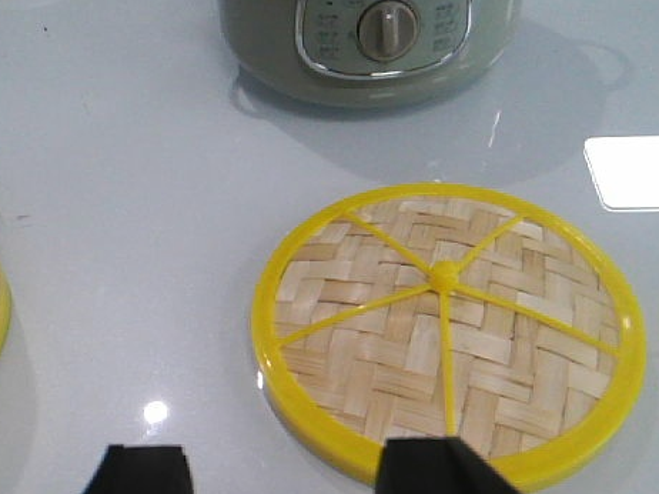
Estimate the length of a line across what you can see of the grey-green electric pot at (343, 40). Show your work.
True size ~ 21.2 cm
Opposite edges: (228, 41), (507, 41)
Apparent size = 507 - 228 = 279 px
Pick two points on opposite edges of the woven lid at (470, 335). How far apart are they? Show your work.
True size ~ 21.2 cm
Opposite edges: (253, 324), (644, 345)
Apparent size = sqrt((644 - 253)**2 + (345 - 324)**2) = 392 px
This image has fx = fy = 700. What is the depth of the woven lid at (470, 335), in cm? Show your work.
Distance from the camera = focal length * true size / apparent size = 700 * 21.2 / 392 = 37.9 cm
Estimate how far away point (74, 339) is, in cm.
43.6
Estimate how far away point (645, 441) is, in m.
0.367
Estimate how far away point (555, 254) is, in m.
0.416
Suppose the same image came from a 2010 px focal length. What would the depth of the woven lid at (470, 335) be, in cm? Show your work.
Distance from the camera = focal length * true size / apparent size = 2010 * 21.2 / 392 = 108.7 cm
